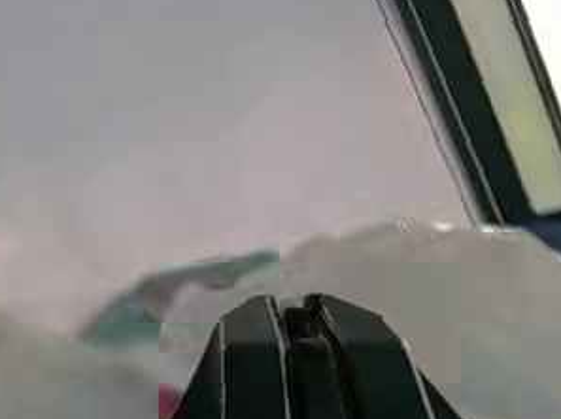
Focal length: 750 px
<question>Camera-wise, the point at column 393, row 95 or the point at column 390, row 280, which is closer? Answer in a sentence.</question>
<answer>Out of the point at column 393, row 95 and the point at column 390, row 280, closest to the camera is the point at column 390, row 280.</answer>
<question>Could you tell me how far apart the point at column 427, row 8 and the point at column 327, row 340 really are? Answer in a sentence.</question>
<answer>distance from the point at column 427, row 8 to the point at column 327, row 340 is roughly 807 millimetres</answer>
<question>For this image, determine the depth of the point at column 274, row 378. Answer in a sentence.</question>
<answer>The estimated depth of the point at column 274, row 378 from the camera is 75 millimetres.</answer>
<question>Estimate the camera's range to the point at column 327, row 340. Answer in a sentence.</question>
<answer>The camera is separated from the point at column 327, row 340 by 85 millimetres.</answer>
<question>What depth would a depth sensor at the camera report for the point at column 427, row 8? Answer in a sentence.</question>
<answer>Looking through the camera, the point at column 427, row 8 is about 841 millimetres away.</answer>
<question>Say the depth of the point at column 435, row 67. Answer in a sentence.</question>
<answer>The camera sees the point at column 435, row 67 at a depth of 856 millimetres.</answer>
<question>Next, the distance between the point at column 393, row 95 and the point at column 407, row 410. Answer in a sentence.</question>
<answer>Measured in 3D, the distance from the point at column 393, row 95 to the point at column 407, row 410 is 831 millimetres.</answer>
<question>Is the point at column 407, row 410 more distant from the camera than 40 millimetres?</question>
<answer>yes</answer>
